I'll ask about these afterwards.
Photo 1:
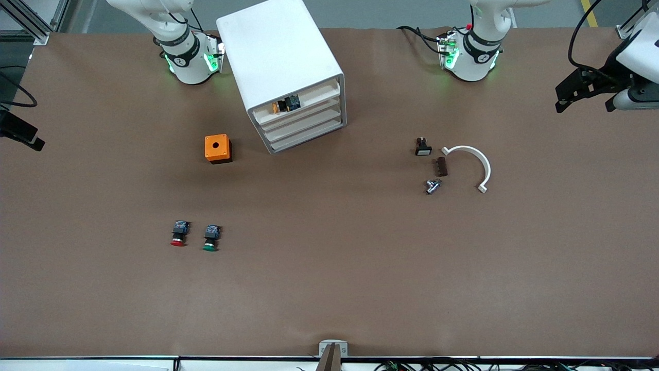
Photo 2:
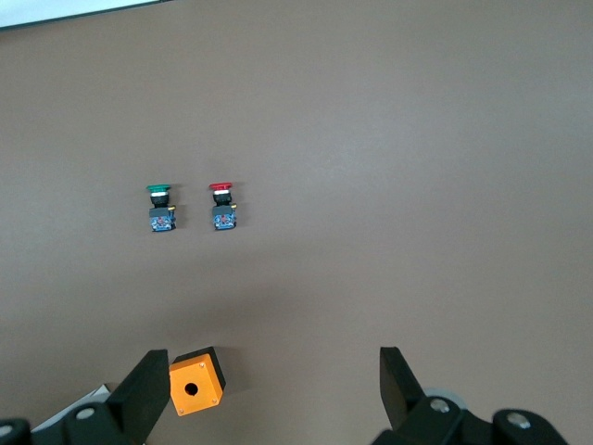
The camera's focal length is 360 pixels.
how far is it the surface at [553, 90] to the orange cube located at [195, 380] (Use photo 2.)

30.8 inches.

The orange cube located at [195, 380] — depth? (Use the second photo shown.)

23.0 inches.

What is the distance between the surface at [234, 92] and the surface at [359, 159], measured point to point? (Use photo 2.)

9.5 inches.

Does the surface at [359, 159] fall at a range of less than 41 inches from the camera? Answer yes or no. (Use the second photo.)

Yes.

